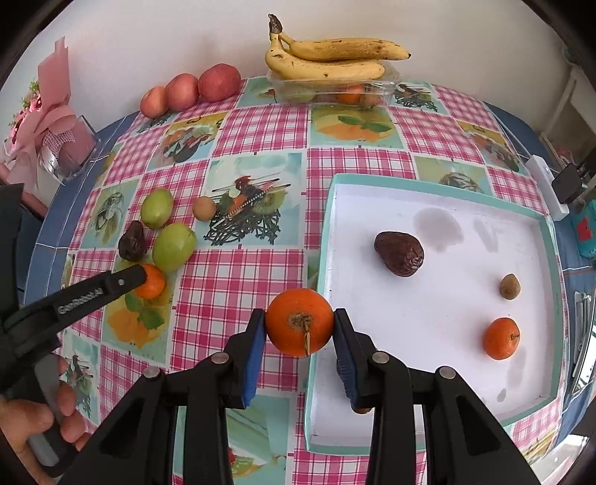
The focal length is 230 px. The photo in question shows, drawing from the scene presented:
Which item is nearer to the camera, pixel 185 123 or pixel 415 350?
pixel 415 350

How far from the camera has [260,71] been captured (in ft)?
1.112

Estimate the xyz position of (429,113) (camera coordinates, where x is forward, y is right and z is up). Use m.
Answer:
(0.270, 0.214, 0.231)

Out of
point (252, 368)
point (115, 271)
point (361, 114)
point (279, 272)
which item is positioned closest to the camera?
point (252, 368)

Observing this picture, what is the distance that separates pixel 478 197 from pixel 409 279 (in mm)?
124

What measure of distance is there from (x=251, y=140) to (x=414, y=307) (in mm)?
263

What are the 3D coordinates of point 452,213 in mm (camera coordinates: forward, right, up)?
(201, 167, 45)

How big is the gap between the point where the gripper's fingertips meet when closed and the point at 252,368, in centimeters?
5.6

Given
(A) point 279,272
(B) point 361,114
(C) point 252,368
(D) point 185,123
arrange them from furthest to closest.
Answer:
(D) point 185,123, (B) point 361,114, (A) point 279,272, (C) point 252,368

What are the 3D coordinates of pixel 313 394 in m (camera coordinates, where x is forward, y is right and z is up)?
(0.155, 0.013, -0.108)

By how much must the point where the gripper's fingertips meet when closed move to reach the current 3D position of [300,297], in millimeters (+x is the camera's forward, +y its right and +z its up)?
(-18, 1, 17)

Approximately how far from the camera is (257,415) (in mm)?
157

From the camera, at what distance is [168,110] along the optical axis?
35.4 centimetres

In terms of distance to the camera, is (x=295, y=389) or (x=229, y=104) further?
(x=229, y=104)

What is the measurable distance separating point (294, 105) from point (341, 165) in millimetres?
154

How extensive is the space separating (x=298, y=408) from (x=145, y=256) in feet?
0.741

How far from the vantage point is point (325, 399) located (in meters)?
0.156

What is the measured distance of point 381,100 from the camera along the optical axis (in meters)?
0.260

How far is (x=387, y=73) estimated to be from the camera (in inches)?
9.19

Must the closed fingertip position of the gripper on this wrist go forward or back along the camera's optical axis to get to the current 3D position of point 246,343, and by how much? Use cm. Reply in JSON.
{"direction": "back", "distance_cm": 4.4}

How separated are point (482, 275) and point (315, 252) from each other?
175mm

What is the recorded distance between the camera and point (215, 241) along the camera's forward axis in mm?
220

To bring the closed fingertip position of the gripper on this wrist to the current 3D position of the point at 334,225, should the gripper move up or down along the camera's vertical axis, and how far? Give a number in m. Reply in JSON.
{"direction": "up", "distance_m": 0.065}

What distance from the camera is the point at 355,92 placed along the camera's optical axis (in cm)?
24.1

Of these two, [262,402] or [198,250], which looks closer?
[262,402]

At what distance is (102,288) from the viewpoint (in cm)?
9.5

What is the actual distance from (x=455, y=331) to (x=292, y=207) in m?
0.197
